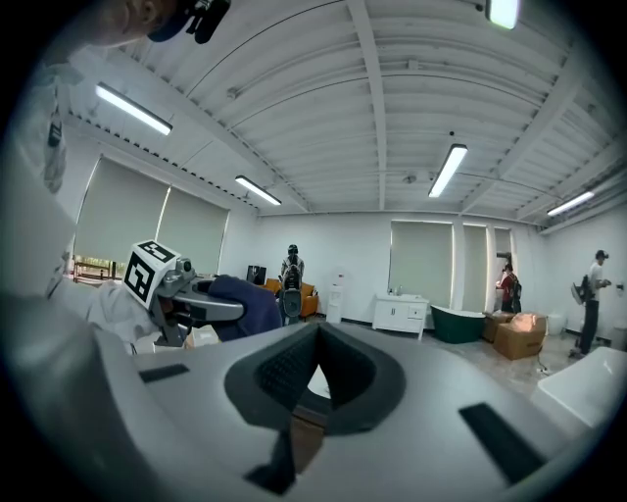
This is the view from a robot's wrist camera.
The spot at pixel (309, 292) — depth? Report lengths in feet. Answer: approximately 11.7ft
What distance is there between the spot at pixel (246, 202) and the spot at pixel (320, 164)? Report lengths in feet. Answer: approximately 9.7ft
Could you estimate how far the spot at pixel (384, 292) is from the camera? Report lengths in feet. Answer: approximately 10.1ft
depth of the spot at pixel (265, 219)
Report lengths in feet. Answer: approximately 15.0ft
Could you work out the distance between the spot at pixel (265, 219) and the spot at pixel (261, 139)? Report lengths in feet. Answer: approximately 10.0ft
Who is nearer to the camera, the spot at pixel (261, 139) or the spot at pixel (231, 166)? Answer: the spot at pixel (261, 139)
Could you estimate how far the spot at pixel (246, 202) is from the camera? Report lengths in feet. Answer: approximately 13.5ft
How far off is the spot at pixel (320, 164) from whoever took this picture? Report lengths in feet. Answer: approximately 7.2ft
